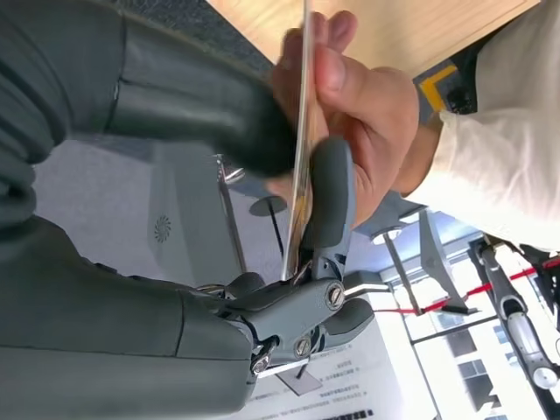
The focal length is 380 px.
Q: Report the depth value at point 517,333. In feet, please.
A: 4.5 feet.
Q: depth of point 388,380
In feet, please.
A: 12.3 feet.
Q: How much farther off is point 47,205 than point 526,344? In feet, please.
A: 1.6 feet.
